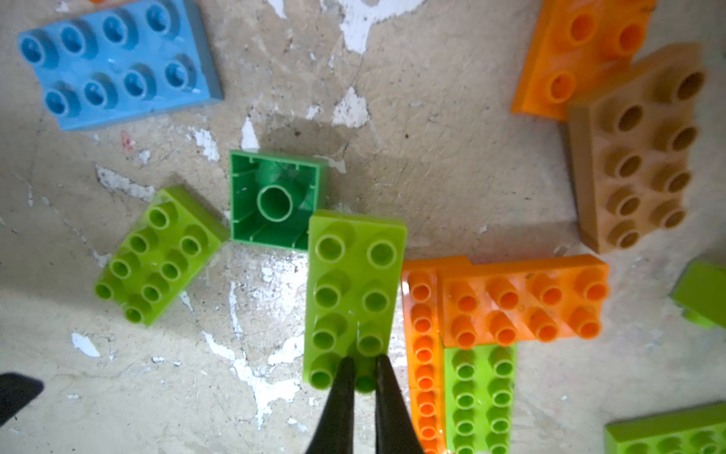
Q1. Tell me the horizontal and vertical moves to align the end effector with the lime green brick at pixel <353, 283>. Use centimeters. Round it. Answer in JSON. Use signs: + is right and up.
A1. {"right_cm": 0, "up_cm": 3}

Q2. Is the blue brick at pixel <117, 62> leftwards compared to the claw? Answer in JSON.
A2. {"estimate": true}

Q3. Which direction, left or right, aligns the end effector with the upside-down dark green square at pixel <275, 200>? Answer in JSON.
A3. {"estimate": "left"}

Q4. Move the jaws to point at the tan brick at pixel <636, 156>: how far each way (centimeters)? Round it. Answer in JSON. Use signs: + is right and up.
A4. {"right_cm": 9, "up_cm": 7}

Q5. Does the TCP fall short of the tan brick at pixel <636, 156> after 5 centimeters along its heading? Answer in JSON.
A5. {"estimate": false}

